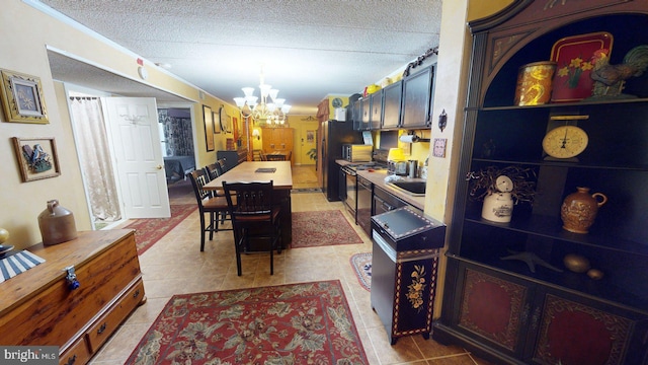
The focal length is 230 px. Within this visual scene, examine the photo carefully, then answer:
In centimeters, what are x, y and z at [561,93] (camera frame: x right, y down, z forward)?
(124, -46, 120)

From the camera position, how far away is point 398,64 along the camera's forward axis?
3.42 meters

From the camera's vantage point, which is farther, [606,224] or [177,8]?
[177,8]

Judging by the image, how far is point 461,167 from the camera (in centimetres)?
139

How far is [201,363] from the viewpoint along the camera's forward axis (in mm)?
1460

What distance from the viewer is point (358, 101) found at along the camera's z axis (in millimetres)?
4566

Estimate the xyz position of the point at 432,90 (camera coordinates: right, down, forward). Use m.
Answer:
(1.09, -0.92, 2.30)

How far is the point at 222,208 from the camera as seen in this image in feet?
9.14

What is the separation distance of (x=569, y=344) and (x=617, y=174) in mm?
929

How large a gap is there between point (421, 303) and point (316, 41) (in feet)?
8.79

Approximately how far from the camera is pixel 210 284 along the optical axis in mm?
2240

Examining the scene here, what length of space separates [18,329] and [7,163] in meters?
1.10

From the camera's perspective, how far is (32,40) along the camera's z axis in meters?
1.71

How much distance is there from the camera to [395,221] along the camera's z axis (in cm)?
163

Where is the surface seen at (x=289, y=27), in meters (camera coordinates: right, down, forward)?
(-0.34, -1.49, 2.21)

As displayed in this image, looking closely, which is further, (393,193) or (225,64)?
(225,64)

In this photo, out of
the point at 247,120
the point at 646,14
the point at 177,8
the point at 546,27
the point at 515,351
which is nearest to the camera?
the point at 646,14

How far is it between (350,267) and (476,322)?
1.25 m

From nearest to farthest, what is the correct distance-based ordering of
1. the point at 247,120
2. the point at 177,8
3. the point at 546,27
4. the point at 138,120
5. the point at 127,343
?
1. the point at 546,27
2. the point at 127,343
3. the point at 177,8
4. the point at 138,120
5. the point at 247,120

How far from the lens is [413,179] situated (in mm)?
2822

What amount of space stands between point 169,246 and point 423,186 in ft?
10.5

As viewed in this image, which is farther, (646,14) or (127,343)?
(127,343)

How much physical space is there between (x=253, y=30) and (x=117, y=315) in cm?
268
